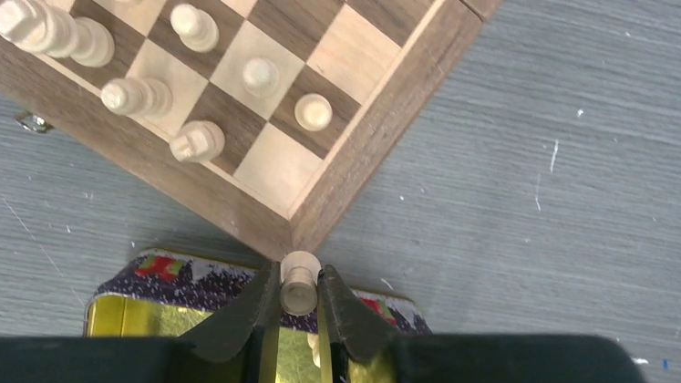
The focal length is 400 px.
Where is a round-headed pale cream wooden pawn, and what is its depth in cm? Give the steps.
Pixel: (314, 113)
Edge pixels: (305, 96), (321, 129)
Size in pixels = √((321 − 305)² + (129 − 96)²) = 37 px
Actual size ≈ 1.5 cm
Distance from the camera = focal length × actual size / size in pixels = 400 × 1.5 / 37 = 16.2 cm
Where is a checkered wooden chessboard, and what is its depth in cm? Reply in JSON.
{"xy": [337, 43], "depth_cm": 16.9}
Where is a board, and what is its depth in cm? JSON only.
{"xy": [367, 52], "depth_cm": 17.0}
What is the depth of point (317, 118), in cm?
16.9
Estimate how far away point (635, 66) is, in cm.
20.1
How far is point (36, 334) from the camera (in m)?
0.228
